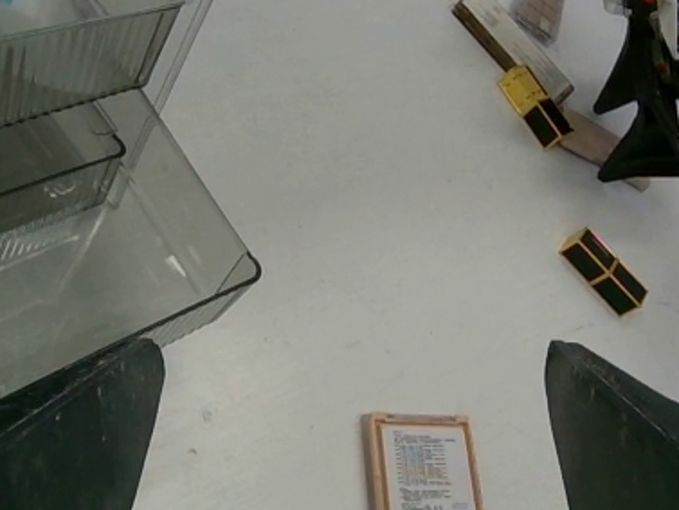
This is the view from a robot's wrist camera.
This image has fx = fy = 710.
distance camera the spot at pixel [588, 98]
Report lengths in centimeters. 68.8 centimeters
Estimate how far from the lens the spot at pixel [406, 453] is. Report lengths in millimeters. 406 millimeters
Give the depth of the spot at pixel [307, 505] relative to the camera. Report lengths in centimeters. 37.6 centimeters
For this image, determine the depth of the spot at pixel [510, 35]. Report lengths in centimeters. 65.3 centimeters
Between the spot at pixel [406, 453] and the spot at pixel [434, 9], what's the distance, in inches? 16.0 inches
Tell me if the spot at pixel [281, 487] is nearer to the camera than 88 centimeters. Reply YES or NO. YES
